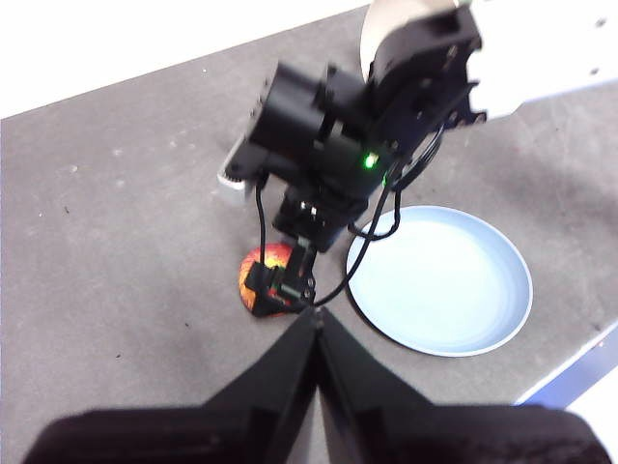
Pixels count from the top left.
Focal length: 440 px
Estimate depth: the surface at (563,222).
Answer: About 551 millimeters from the camera.
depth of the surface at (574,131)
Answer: The depth is 661 millimeters.
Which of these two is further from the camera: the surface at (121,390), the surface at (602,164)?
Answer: It's the surface at (602,164).
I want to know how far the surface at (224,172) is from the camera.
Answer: Somewhere near 383 millimeters.
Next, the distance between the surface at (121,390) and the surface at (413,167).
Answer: Around 346 millimeters, point to point.
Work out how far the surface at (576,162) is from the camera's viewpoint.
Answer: Around 618 millimeters.
